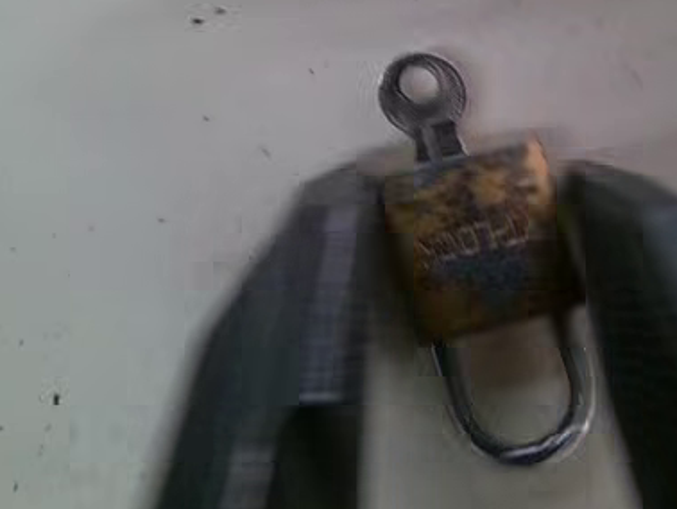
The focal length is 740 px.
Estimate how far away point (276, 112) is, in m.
0.101
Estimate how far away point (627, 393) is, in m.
0.079
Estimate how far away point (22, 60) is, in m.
0.101
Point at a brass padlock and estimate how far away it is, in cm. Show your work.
Position in the image: (471, 219)
Endpoints: (428, 55), (540, 461)
Apparent span = √((540 − 428)² + (461 − 55)²) = 421 px
Real span ≈ 5.4 cm
Distance from the camera = focal length × real span ÷ apparent span = 740 × 5.4 ÷ 421 = 9.5 cm
